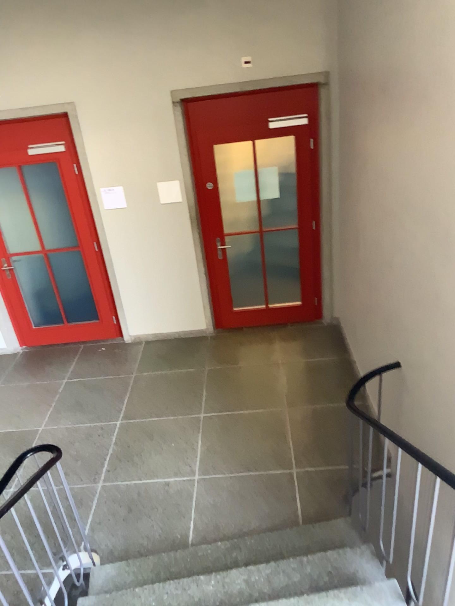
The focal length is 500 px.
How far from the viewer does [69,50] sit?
420cm

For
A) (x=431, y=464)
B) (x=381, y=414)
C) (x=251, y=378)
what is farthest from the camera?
(x=251, y=378)

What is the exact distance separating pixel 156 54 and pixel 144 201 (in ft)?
4.20

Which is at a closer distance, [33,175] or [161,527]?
[161,527]

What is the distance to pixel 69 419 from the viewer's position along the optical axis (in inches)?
175

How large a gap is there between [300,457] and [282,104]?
9.79 feet

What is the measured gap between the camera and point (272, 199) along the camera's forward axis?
488cm

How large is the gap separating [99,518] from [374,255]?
2630mm

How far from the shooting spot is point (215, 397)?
4.54 metres

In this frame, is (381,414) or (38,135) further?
(38,135)

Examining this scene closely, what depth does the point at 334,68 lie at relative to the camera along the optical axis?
4.18 metres

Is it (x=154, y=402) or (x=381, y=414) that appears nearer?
(x=381, y=414)

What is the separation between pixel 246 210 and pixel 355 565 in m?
3.28

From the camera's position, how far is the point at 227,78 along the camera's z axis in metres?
4.26

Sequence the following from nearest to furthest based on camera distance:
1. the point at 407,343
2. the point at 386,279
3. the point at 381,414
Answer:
1. the point at 407,343
2. the point at 386,279
3. the point at 381,414

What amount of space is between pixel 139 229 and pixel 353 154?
2.16 m

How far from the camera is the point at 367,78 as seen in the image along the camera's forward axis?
327cm

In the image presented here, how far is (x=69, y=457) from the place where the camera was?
13.1ft

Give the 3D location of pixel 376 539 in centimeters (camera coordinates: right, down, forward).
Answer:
(85, 136, 288)

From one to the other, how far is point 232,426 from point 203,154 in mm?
2459

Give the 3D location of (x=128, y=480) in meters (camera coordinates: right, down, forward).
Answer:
(-0.75, 1.34, 3.76)

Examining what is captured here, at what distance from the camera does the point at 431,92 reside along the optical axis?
219cm

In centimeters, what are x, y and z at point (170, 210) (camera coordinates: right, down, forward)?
(-56, -87, 483)
